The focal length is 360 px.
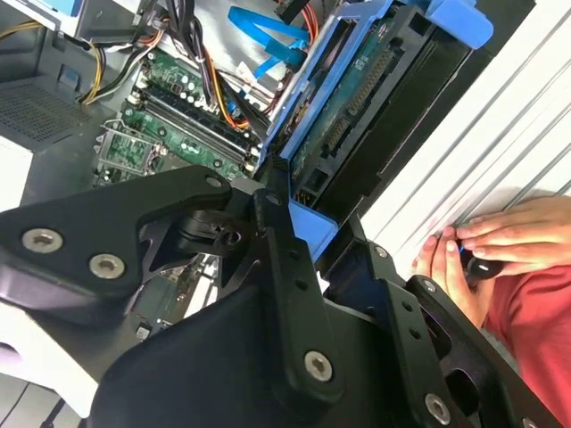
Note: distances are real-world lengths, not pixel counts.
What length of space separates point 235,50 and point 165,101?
97 mm

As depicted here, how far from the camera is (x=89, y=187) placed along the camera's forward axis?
468 mm

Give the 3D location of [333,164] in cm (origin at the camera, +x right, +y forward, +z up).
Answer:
(1.7, 12.1, 1.6)

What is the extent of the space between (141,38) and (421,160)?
34.4cm

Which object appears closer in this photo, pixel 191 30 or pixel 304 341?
pixel 304 341

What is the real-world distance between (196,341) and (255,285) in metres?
0.024

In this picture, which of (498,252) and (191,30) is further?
(498,252)

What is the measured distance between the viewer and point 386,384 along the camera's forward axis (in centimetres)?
7.3

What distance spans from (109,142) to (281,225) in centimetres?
38.6

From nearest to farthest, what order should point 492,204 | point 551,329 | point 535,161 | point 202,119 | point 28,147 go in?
1. point 28,147
2. point 202,119
3. point 535,161
4. point 492,204
5. point 551,329

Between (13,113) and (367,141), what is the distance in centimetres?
34.7

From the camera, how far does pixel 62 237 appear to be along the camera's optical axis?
6.5cm

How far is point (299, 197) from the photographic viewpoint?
13.0 cm

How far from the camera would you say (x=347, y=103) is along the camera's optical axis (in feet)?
0.391

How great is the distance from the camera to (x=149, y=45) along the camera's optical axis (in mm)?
366

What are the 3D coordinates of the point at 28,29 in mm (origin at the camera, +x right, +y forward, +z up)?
(-262, 359, 188)

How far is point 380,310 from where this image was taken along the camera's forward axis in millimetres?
91

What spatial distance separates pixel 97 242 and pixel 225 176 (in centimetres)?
38.4

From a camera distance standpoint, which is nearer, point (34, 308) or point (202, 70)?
point (34, 308)

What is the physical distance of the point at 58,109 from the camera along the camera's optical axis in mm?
364

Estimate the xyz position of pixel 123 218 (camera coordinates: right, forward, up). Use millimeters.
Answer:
(-34, 76, -1)

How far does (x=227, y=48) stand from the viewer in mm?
395

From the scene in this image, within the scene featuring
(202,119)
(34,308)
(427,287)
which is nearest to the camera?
(34,308)
